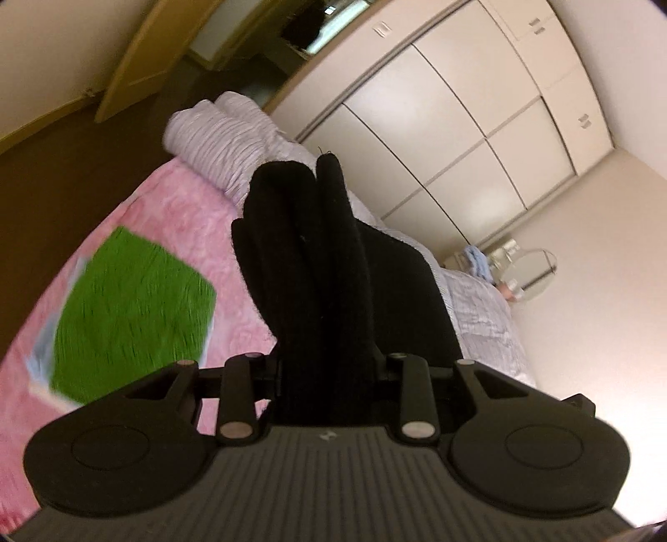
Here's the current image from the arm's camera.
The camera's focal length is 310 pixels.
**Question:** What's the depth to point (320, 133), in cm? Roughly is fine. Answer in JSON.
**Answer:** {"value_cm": 204}

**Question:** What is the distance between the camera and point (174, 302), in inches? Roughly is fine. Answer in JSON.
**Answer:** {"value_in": 16}

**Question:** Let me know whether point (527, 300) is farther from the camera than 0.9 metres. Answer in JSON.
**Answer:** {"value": true}

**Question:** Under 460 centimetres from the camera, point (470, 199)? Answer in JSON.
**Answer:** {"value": true}

